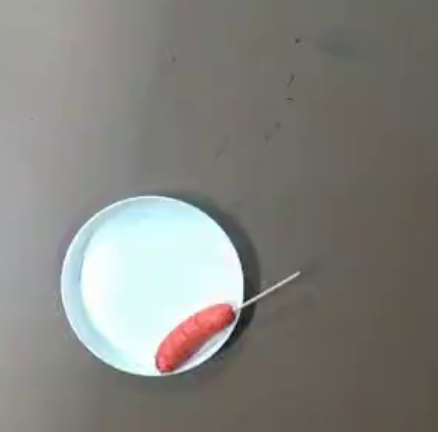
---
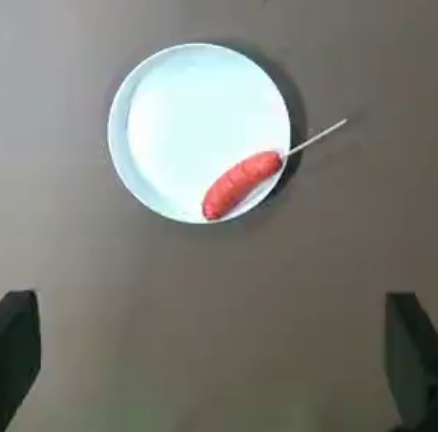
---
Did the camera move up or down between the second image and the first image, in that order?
Up
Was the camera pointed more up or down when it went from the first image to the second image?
Down
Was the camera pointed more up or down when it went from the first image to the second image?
Down
